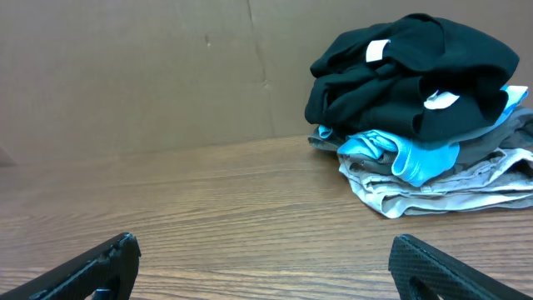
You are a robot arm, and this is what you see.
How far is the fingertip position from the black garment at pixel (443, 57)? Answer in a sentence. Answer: I'd put it at 0.338 m.
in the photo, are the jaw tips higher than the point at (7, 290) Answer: Yes.
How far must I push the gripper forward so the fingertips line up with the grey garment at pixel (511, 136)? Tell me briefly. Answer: About 0.254 m.
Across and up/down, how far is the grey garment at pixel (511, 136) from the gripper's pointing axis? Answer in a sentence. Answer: It's 0.320 m to the right and 0.059 m down in the gripper's frame.
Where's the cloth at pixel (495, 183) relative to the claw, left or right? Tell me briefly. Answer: Easy: right.
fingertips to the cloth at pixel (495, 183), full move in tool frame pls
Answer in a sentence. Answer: Using the gripper's own axes, the move from the fingertips to the cloth at pixel (495, 183) is 0.275 m to the right, 0.100 m down and 0.205 m forward.
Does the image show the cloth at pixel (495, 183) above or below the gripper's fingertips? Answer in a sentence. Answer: The cloth at pixel (495, 183) appears above the gripper's fingertips in the image.
